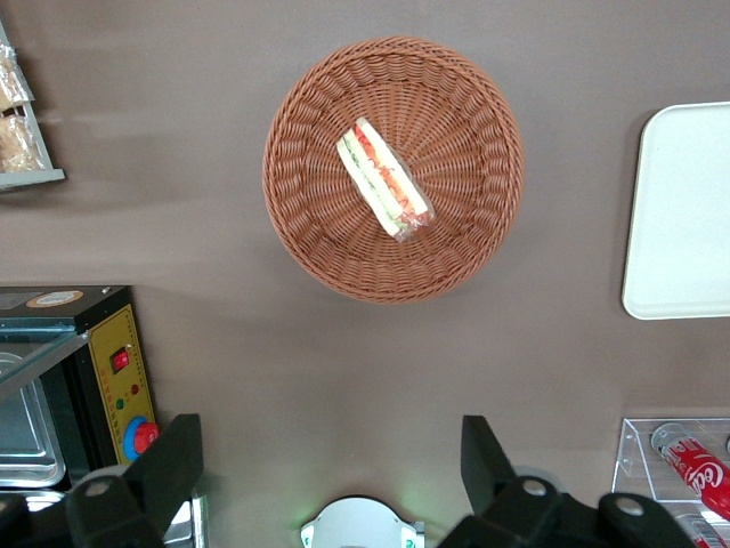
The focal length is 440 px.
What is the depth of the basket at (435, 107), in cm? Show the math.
Real size ≈ 28.8 cm
Edges: (393, 38), (393, 301)
Size in pixels = 301 - 38 = 263 px
Distance from the camera = focal length * real size / size in pixels = 440 * 28.8 / 263 = 48.2 cm
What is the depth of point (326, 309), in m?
0.61
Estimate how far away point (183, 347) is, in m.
0.64
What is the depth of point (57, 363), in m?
0.50
